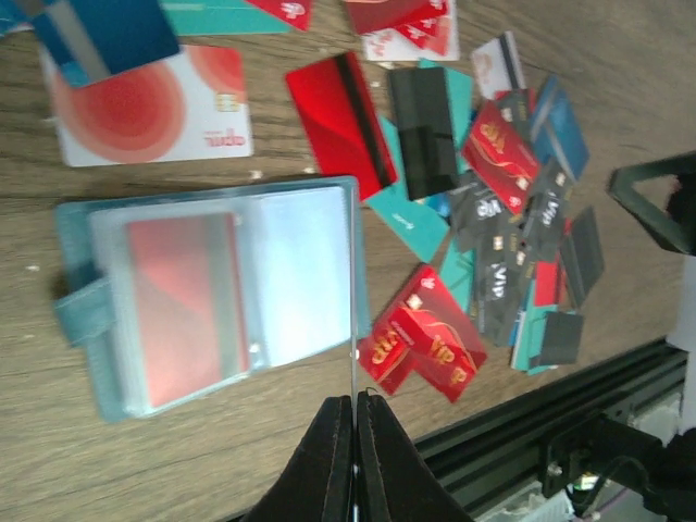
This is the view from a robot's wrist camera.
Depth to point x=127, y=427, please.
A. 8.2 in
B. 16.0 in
A
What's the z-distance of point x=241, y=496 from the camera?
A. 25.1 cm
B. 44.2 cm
A
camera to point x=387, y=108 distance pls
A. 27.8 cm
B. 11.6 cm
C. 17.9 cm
A
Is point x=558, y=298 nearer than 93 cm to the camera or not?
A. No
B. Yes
B
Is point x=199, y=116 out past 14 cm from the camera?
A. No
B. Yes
B
